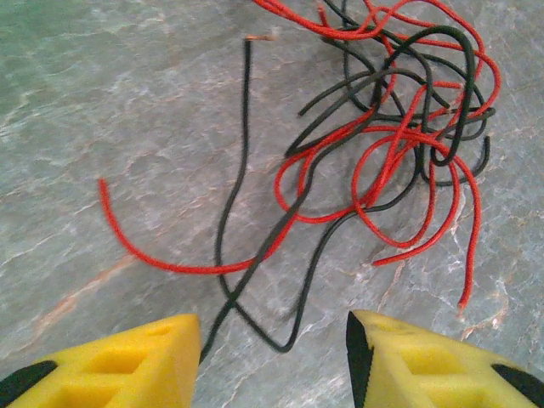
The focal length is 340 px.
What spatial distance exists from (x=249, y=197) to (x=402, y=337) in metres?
0.126

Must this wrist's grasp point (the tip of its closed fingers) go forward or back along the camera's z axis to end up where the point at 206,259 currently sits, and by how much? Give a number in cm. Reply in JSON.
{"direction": "forward", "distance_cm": 8.0}

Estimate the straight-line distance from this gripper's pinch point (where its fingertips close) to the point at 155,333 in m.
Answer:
0.032

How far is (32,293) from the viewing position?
147 millimetres

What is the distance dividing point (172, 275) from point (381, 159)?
150 millimetres

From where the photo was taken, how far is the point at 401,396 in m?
0.056

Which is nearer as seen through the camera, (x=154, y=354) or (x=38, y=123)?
(x=154, y=354)

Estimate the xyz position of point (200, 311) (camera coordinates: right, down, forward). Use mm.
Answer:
(-34, 53, 166)

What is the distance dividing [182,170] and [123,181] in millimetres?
30

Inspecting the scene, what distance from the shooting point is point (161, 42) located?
0.195 m

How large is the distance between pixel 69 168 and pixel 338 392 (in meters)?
0.180

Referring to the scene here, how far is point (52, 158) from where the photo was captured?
162mm

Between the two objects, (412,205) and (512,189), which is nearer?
(412,205)

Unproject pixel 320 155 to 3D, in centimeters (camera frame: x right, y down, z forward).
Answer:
(3.2, -3.0, 20.4)

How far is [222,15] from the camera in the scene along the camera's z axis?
0.695 ft

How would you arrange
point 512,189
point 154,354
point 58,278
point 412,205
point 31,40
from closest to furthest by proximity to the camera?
point 154,354, point 58,278, point 31,40, point 412,205, point 512,189

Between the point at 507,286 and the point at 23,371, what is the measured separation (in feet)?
0.887

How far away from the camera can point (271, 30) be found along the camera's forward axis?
0.724ft

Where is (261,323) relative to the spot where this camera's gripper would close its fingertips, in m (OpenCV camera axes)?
(-0.005, 0.027, 0.080)

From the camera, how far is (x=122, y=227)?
0.165 meters

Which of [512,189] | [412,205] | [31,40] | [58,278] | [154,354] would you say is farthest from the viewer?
[512,189]

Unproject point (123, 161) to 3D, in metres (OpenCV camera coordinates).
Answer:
(-0.075, -0.023, 0.172)

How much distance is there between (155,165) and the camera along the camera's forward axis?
0.177 metres

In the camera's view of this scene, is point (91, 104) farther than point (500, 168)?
No

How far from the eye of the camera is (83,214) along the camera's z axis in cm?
16.1

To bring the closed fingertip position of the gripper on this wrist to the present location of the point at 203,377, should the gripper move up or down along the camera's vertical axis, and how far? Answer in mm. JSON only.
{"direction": "down", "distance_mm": 48}

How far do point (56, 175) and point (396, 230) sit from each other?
194 millimetres
